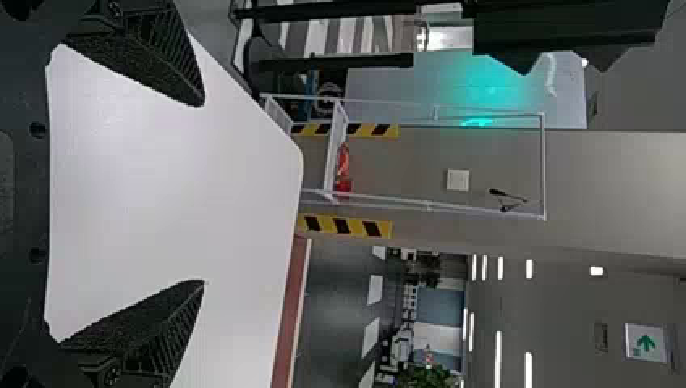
Compare the depth of the spot at pixel (78, 167) and the spot at pixel (554, 60); which is closer to the camera?
[A] the spot at pixel (78, 167) [B] the spot at pixel (554, 60)
[A]
Kindly provide the distance between the spot at pixel (395, 223) and the spot at pixel (510, 126).
[A] 47 cm [B] 91 cm
[B]
Tell me how far into the scene the spot at pixel (510, 126) sits, measured from the camera.
[A] 859 cm [B] 210 cm [C] 104 cm [D] 425 cm
[B]
